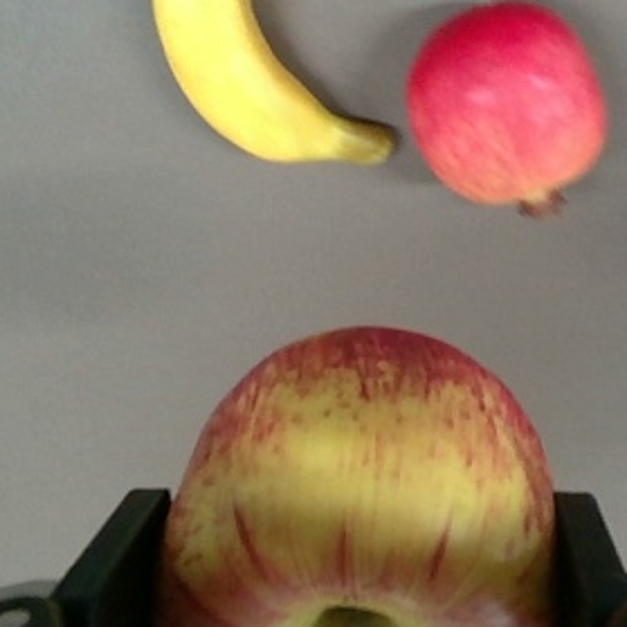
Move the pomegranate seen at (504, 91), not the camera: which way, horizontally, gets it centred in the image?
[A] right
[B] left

B

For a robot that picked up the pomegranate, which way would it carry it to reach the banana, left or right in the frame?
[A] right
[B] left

B

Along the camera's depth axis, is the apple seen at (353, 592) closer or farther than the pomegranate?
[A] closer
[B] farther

A

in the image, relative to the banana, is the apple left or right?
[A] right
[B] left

A

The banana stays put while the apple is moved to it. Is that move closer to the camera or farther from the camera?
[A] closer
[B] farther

B

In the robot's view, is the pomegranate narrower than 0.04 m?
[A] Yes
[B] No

B

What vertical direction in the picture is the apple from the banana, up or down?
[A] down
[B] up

A

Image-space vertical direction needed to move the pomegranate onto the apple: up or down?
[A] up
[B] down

B

